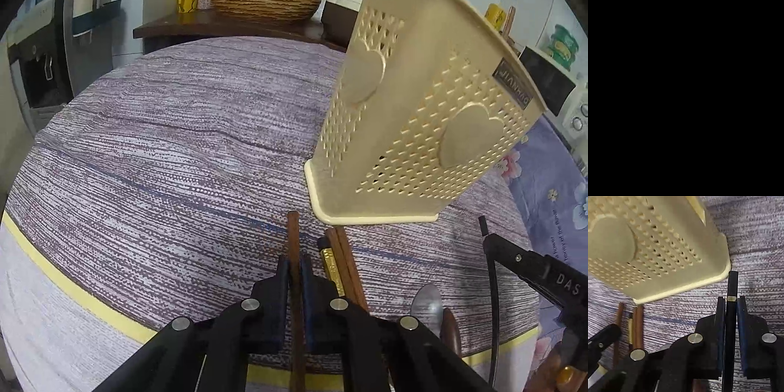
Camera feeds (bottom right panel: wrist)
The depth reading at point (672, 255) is 15.2 centimetres.
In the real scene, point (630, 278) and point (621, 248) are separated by 5.0 centimetres, point to point.
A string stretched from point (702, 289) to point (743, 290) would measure 4.4 centimetres.
